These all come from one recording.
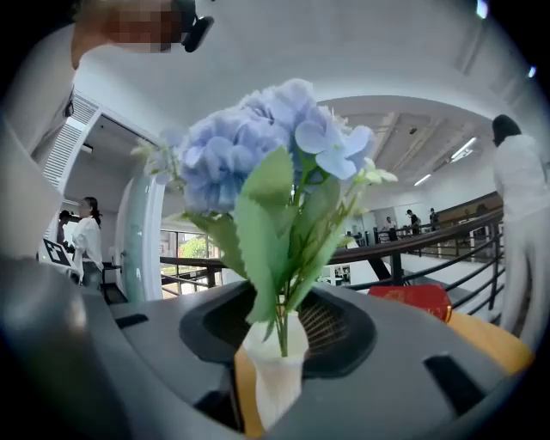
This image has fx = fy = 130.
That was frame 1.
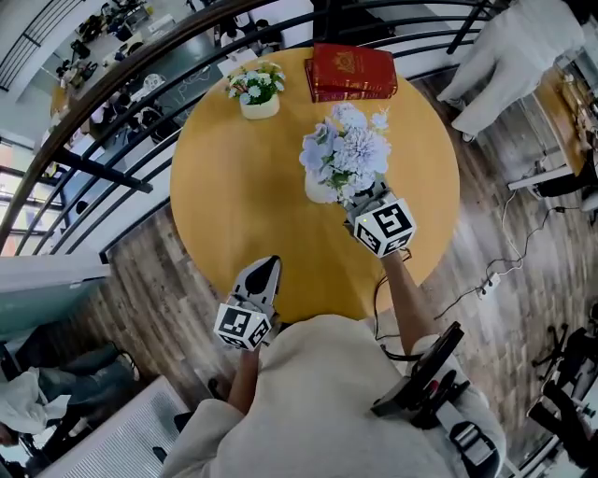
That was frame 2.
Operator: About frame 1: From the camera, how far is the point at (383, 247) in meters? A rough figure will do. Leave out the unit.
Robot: 0.6
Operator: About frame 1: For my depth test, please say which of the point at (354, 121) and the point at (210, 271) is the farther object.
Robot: point at (354, 121)
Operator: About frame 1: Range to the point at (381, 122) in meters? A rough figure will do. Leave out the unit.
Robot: 2.0
